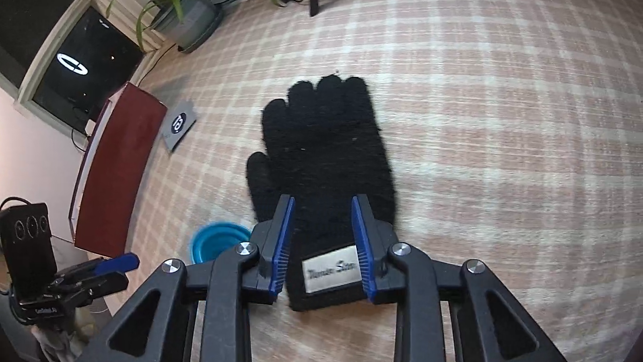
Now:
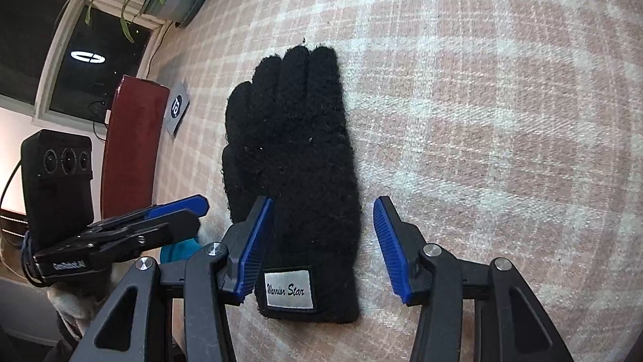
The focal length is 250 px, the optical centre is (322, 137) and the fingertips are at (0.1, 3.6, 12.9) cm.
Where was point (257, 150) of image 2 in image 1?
[298, 151]
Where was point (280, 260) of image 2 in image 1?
[325, 242]
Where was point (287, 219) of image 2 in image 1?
[332, 205]
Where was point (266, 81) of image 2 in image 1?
[307, 97]
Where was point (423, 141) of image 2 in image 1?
[439, 141]
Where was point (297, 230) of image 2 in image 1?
[344, 212]
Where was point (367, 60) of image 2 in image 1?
[392, 88]
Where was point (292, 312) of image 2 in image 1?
[341, 289]
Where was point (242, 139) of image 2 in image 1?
[283, 141]
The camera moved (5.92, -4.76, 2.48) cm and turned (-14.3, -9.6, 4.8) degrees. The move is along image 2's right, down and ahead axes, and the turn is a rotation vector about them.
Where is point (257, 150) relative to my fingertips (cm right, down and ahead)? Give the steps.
Match in image 1: (298, 151)
Lens distortion: small
Without the rotation = (298, 151) rotated by (14.3, 9.6, -4.8) degrees = (339, 88)
Parallax in x = 339 - 257 = 82 px
Pixels from centre = 339 - 322 = 17 px
Depth = (focal length * move right - pixels from centre * move ahead) / parallax = (250 * 5.92 - 17 * 2.48) / 82 = (1480 - 42.16) / 82 = 1437.84 / 82 = 17.5 cm
Right of the camera = (x - centre x) * depth / focal length = (257 - 322) * 17.5 / 250 = -4.5 cm
Down from the camera = (y - centre y) * depth / focal length = (150 - 137) * 17.5 / 250 = 0.9 cm
From the fingertips = (right, down, depth) - fingertips = (-4.5, 0.9, 17.5) - (0.1, 3.6, 12.9) = (-4.6, -2.7, 4.6) cm
If I closed now, would that point be between the fingertips? no
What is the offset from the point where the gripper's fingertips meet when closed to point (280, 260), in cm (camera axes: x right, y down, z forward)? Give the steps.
Match in image 1: (325, 242)
Lens distortion: large, but it mostly cancels out here
Without the rotation = (325, 242) rotated by (14.3, 9.6, -4.8) degrees = (372, 173)
Parallax in x = 372 - 280 = 92 px
Pixels from centre = 372 - 322 = 50 px
Depth = (focal length * move right - pixels from centre * move ahead) / parallax = (250 * 5.92 - 50 * 2.48) / 92 = (1480 - 124) / 92 = 1356 / 92 = 14.7 cm
Right of the camera: about -2.8 cm
Down from the camera: about 8.0 cm
From the fingertips = (right, down, depth) - fingertips = (-2.8, 8.0, 14.7) - (0.1, 3.6, 12.9) = (-2.9, 4.4, 1.8) cm
If I closed now, would that point be between the fingertips? no
